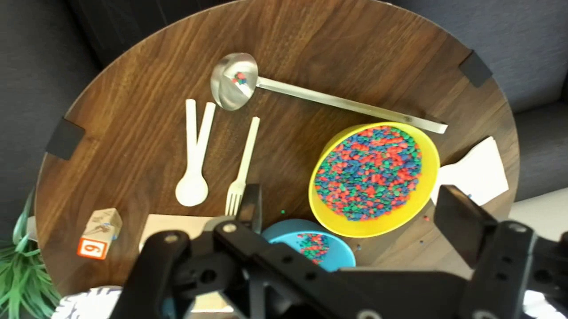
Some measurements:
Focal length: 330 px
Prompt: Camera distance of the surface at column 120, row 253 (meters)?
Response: 0.484 meters

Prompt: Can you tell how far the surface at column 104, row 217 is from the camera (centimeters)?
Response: 42.7 centimeters

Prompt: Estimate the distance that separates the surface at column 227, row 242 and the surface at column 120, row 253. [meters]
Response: 0.454 meters

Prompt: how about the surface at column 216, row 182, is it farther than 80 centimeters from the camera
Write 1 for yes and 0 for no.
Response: 0

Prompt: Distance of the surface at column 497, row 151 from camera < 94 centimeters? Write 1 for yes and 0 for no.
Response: 1

